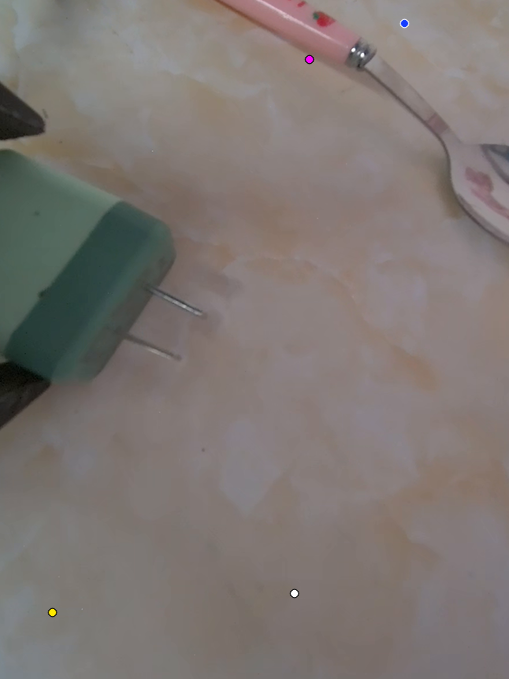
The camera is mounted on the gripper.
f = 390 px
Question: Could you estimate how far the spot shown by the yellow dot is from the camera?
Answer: Approximately 105 millimeters.

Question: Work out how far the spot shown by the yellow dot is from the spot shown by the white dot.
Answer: Roughly 53 millimeters in a straight line.

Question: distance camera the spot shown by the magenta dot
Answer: It's 125 millimeters away.

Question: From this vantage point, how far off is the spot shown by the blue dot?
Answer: 133 millimeters or so.

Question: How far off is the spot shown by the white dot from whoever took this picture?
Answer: Somewhere near 112 millimeters.

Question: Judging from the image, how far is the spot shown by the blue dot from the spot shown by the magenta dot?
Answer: Best guess: 45 millimeters.

